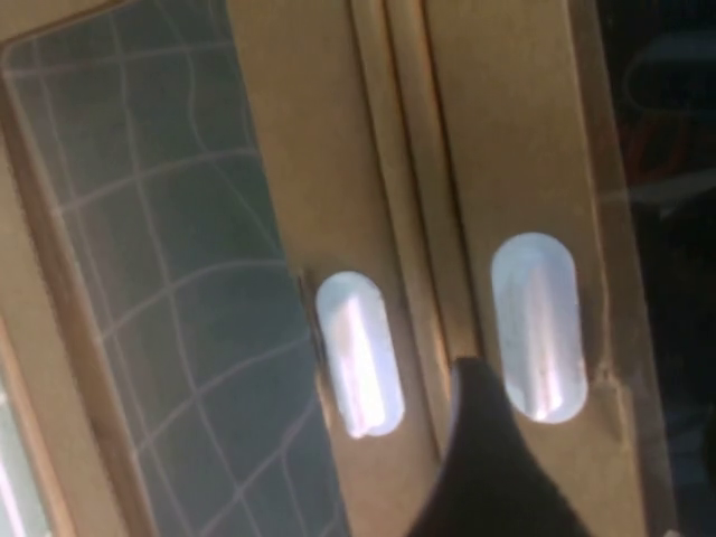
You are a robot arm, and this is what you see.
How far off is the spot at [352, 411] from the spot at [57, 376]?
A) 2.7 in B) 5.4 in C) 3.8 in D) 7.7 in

C) 3.8 in

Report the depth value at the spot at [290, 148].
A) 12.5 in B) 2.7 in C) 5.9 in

C) 5.9 in

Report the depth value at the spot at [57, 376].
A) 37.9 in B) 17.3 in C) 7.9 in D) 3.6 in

C) 7.9 in

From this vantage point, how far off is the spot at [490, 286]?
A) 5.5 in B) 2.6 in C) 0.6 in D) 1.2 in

A) 5.5 in

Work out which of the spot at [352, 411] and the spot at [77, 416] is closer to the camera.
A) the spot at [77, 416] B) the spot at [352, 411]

B) the spot at [352, 411]

